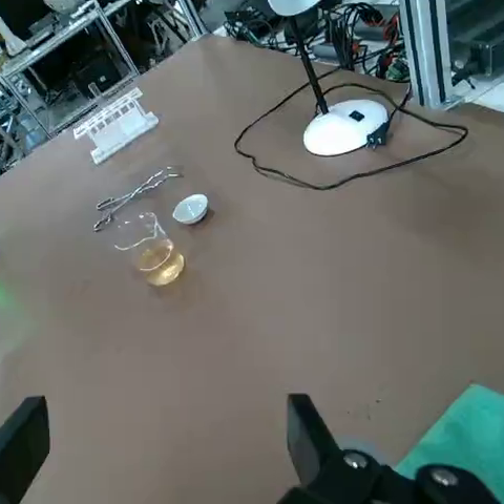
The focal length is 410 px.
How far are you from the teal cloth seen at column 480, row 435? Measure from the fingertips. Answer: approximately 29.5 cm
